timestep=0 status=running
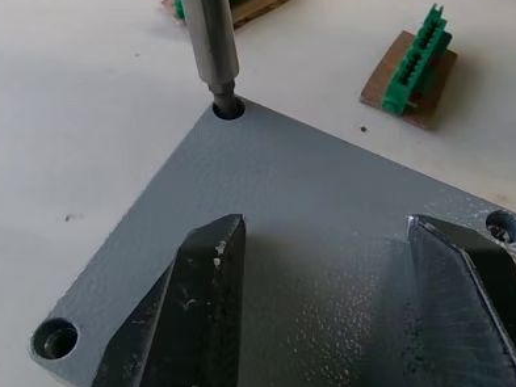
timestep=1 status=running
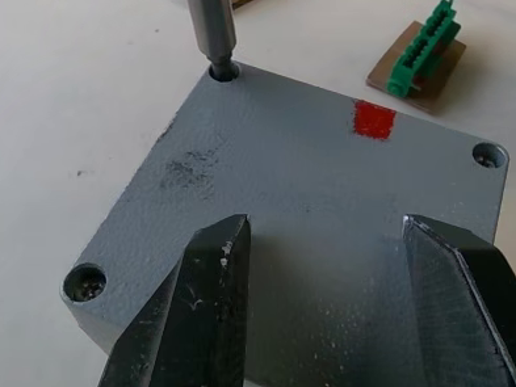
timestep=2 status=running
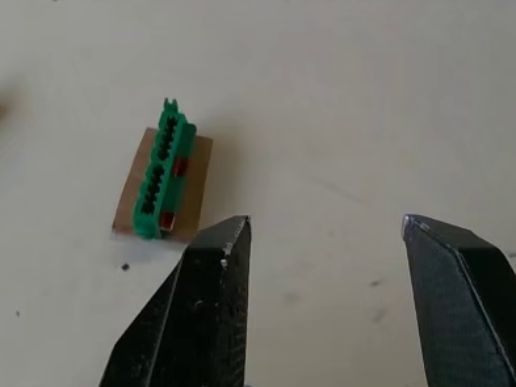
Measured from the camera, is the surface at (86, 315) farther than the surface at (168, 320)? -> Yes.
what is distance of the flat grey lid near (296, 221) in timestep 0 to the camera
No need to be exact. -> 10 cm.
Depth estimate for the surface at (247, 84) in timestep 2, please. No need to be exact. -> 22 cm.
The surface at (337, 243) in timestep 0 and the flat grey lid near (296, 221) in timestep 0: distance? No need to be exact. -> 1 cm.
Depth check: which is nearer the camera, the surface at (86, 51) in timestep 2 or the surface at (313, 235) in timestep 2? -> The surface at (313, 235) in timestep 2.
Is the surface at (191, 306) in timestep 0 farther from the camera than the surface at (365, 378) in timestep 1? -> No.
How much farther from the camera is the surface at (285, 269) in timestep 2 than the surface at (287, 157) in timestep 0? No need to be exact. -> 6 cm.
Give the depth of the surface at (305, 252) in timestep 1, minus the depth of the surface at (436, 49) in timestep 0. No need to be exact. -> -9 cm.
